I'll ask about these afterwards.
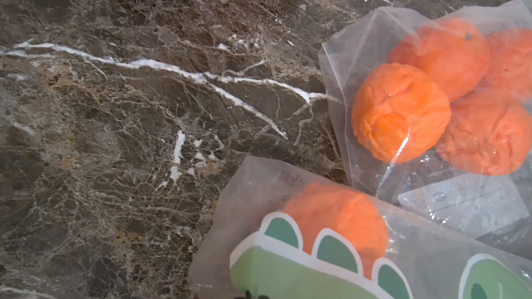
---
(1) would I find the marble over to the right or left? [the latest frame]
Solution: left
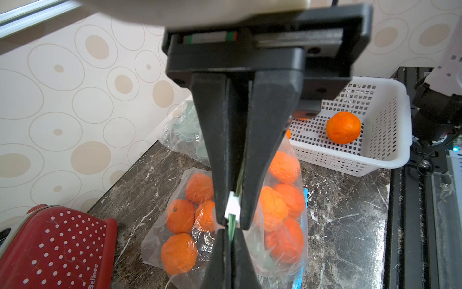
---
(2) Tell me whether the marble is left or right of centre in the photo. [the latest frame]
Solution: right
